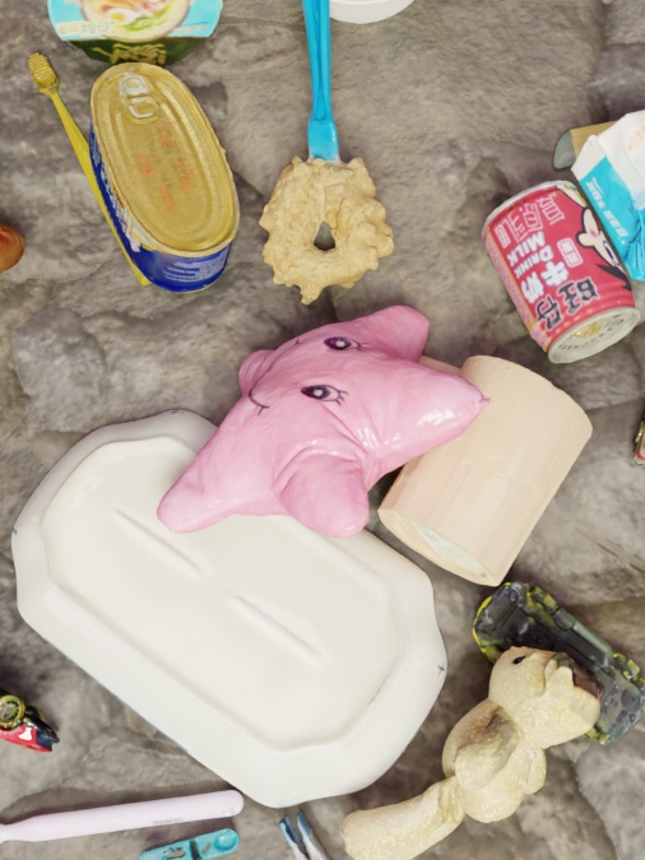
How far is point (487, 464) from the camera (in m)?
0.628
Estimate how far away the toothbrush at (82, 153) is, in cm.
77.0
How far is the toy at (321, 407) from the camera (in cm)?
64.5
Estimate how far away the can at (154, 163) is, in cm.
73.9
